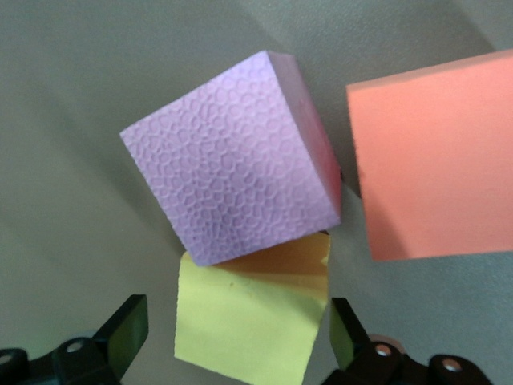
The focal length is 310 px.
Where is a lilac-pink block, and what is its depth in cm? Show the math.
Location: (236, 160)
Edge pixels: (200, 85), (288, 240)
Apparent span = √((288 - 200)² + (240 - 85)²) = 178 px
Actual span ≈ 5.9 cm
Depth = focal length × actual span / apparent span = 310 × 5.9 / 178 = 10.3 cm
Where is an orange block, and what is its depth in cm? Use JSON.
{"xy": [434, 126], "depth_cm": 9.1}
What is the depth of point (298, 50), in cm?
14.5
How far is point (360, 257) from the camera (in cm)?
17.6
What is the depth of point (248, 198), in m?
0.108
